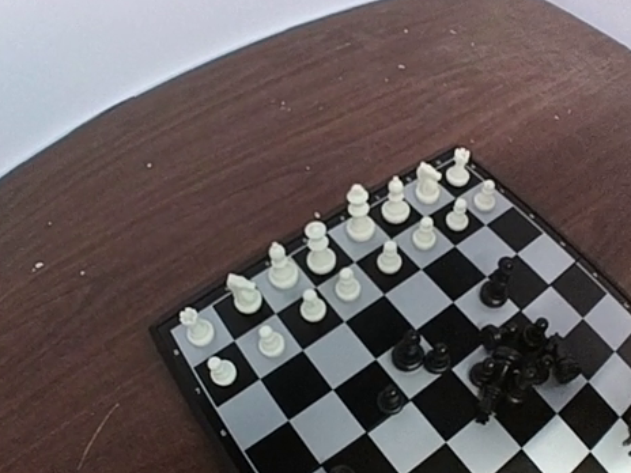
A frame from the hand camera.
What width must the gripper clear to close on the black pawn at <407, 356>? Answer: 0.020 meters.
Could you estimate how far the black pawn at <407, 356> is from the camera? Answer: 0.260 meters.
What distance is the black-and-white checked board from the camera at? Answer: 0.257 meters.
